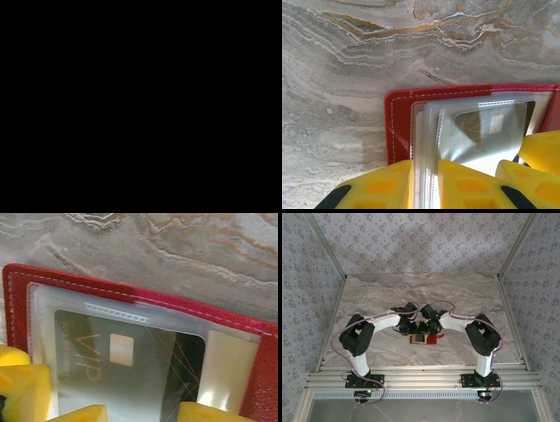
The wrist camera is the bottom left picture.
the dark credit card at column 127, row 361–the spot at pixel column 99, row 216 distance (centimetres): 5
the dark credit card at column 127, row 361 observed depth (centimetres): 10
the spot at pixel column 68, row 295 distance from lens (centimetres): 10
the spot at pixel column 174, row 245 compared to the spot at pixel column 60, row 330, nearer: spot at pixel column 174, row 245
